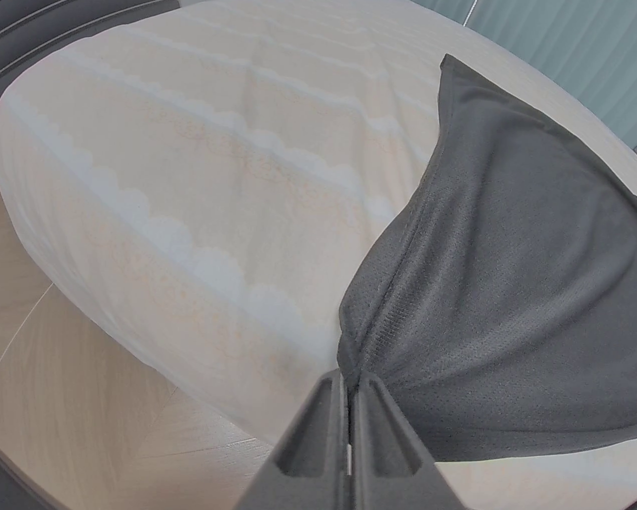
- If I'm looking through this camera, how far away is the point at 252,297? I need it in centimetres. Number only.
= 10.3
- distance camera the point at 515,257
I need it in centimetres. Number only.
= 12.8
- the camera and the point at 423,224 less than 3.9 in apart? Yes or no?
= no
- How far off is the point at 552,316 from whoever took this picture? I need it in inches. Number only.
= 4.4
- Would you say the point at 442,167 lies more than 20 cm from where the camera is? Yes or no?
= no
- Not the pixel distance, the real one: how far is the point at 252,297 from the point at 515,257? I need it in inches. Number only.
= 5.7
